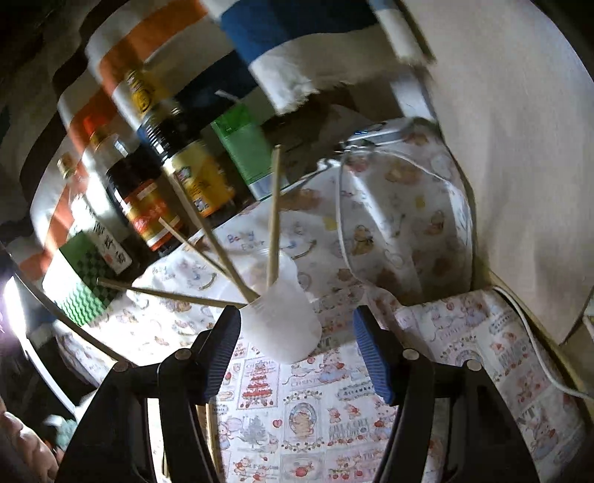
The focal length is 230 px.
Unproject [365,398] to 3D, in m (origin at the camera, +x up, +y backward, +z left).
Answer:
(-0.129, -0.162, -0.059)

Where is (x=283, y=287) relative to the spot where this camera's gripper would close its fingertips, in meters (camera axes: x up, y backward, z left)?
(0.005, -0.062, 0.013)

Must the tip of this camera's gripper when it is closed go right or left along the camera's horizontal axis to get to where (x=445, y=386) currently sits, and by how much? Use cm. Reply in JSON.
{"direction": "right", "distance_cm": 5.3}

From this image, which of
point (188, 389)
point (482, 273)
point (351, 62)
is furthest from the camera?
point (482, 273)

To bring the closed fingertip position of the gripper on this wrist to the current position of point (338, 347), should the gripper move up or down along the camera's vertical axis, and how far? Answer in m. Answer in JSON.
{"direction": "down", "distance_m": 0.067}

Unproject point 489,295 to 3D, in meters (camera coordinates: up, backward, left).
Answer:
(-0.049, -0.175, -0.205)

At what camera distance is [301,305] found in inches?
8.60

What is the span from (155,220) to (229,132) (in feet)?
0.511

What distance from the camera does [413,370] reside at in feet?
0.208

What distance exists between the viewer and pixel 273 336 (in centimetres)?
20.4

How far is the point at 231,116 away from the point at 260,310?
191mm

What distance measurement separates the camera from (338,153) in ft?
0.784

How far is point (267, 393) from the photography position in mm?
210

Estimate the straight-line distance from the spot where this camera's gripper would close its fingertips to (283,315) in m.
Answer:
0.072

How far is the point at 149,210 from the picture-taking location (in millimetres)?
255

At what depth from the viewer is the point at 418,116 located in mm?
211

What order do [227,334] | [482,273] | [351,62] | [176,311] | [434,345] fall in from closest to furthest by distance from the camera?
[227,334] < [351,62] < [434,345] < [482,273] < [176,311]

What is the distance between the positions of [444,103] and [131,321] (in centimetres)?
53.6

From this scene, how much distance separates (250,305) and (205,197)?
137mm

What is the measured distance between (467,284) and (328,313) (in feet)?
0.680

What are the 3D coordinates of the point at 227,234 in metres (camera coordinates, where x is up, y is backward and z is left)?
(0.017, -0.245, 0.078)

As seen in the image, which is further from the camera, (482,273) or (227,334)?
(482,273)

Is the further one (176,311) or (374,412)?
(176,311)

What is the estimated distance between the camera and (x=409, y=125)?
0.196m

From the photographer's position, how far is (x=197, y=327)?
1.049 ft

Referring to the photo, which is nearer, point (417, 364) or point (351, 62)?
point (417, 364)

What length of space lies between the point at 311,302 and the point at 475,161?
0.260 metres
